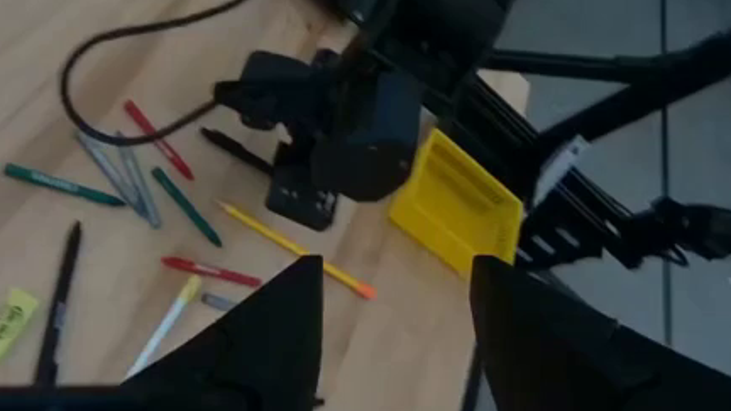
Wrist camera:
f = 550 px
Question: Is the surface at [120, 154] located more distant from the camera compared to the surface at [327, 252]?
Answer: no

Question: Verify: the surface at [9, 185] has smaller depth from the camera than the surface at [312, 303].
Answer: no

Question: Out of the surface at [567, 330] and the surface at [721, 315], which is closer in?
Answer: surface at [567, 330]

Question: What distance separates the surface at [698, 208] from the camera, in centimetres? No need to be exact. Just the number.
Answer: 78

Question: Between the surface at [698, 208] and the surface at [9, 185], how far is it, in centimetres? No need to be exact. Just the number.
Answer: 83

Question: Could you work out the distance between the surface at [327, 252] and the surface at [567, 330], in centimetres? No need to be exact. Just the number.
Answer: 48

